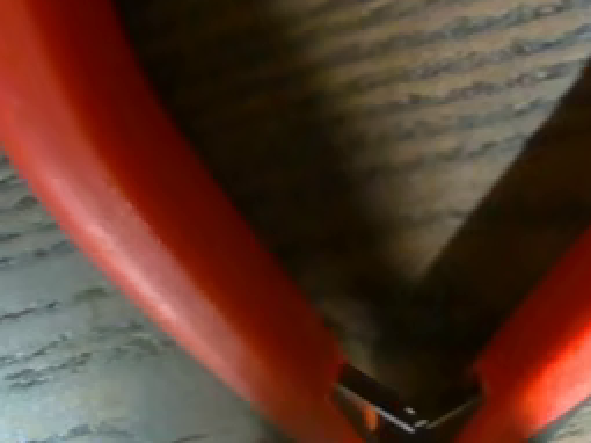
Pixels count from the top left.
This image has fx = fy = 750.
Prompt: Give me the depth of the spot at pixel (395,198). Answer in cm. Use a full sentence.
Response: The camera is separated from the spot at pixel (395,198) by 7.5cm.

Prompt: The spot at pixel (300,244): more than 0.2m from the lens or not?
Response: no

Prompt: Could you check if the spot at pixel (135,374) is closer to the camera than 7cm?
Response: no

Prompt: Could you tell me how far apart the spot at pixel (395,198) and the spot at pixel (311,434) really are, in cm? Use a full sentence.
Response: The estimated distance from the spot at pixel (311,434) to the spot at pixel (395,198) is 2.5cm.

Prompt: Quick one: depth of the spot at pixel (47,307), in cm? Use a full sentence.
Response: The camera is separated from the spot at pixel (47,307) by 8.6cm.

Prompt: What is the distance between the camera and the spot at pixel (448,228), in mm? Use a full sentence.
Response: Seen from the camera, the spot at pixel (448,228) lies at a depth of 76mm.

